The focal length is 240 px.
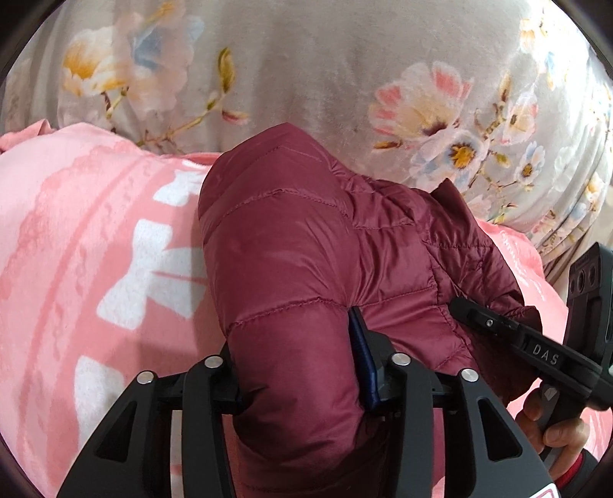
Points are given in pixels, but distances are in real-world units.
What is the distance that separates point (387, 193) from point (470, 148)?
1.197 ft

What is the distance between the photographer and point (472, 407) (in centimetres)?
4.7

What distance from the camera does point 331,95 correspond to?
0.284 m

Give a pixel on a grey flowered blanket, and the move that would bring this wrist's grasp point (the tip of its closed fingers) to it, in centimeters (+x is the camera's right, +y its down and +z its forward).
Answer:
(307, 68), offset (0.0, -28.9, 11.7)

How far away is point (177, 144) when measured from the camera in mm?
320

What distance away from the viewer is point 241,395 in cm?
7.0

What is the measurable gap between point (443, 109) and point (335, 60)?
21.0 centimetres

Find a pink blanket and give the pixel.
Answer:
[77,245]

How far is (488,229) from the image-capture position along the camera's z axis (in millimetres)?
547

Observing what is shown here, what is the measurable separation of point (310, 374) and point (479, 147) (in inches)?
22.00

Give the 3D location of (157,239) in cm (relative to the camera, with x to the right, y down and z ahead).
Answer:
(-14.3, -1.7, 19.4)

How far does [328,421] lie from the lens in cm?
6.5

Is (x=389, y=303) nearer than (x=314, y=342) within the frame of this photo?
No

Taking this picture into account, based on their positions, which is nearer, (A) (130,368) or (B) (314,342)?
(B) (314,342)

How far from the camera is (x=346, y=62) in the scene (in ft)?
0.787

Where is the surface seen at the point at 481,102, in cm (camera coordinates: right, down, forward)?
(33.2, -29.5, 28.7)

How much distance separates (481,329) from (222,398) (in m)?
0.172

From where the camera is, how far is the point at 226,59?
8.78 inches
